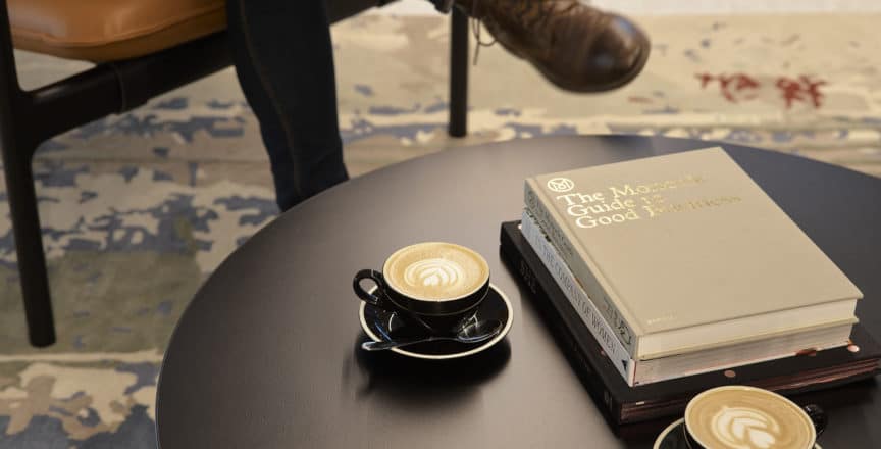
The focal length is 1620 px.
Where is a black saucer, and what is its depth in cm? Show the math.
Position in the image: (435, 349)
Opposite edges: (366, 333), (509, 325)
Size in pixels = sqrt((509 - 366)^2 + (333 - 325)^2) = 143 px
Actual size: about 12.3 cm
Depth = focal length * actual size / size in pixels = 1620 * 12.3 / 143 = 139.3 cm
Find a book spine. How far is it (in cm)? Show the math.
Position in the image: (560, 325)
Opposite edges: (503, 229), (619, 420)
Size in pixels = sqrt((619 - 503)^2 + (420 - 229)^2) = 223 px
Actual size: about 19.4 cm
Depth = focal length * actual size / size in pixels = 1620 * 19.4 / 223 = 140.9 cm
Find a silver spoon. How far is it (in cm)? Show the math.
Position in the image: (459, 336)
Opposite edges: (361, 348), (501, 328)
Size in pixels = sqrt((501 - 361)^2 + (348 - 328)^2) = 141 px
Actual size: about 12.1 cm
Depth = focal length * actual size / size in pixels = 1620 * 12.1 / 141 = 139.0 cm
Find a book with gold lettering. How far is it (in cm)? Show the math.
Position in the image: (687, 254)
Opposite edges: (525, 196), (856, 318)
Size in pixels = sqrt((856 - 525)^2 + (318 - 196)^2) = 353 px
Actual size: about 30.0 cm
Depth = focal length * actual size / size in pixels = 1620 * 30.0 / 353 = 137.7 cm
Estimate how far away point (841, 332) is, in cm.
135.0
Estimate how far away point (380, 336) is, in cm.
137.6
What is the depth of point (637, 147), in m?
1.70
